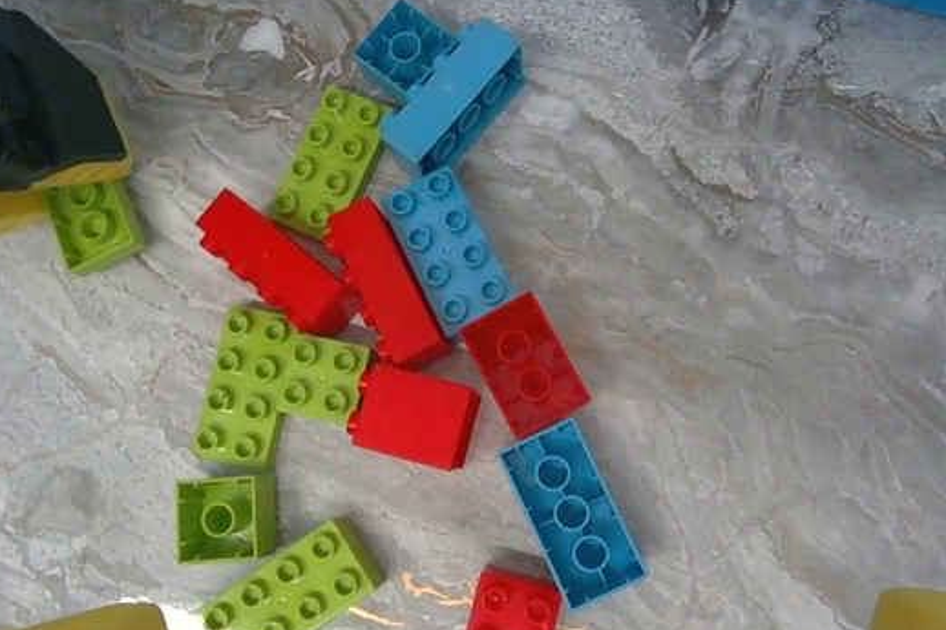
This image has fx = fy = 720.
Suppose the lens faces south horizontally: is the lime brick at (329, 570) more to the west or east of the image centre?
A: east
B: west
A
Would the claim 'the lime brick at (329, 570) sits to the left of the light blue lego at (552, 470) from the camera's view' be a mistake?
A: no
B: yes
A
